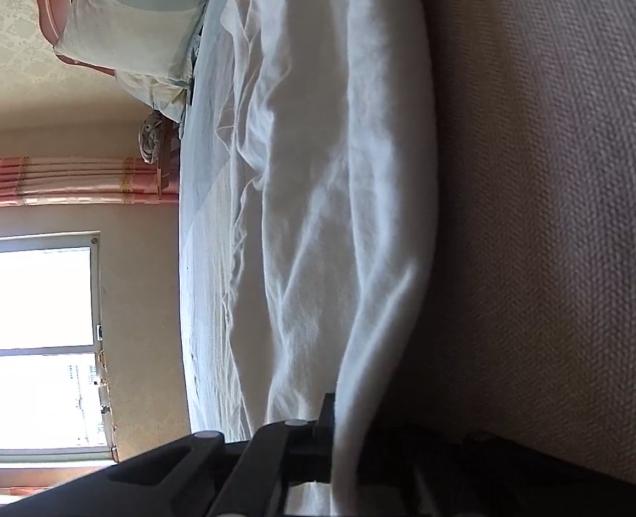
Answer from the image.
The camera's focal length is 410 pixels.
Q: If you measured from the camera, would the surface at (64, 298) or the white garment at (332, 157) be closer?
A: white garment at (332, 157)
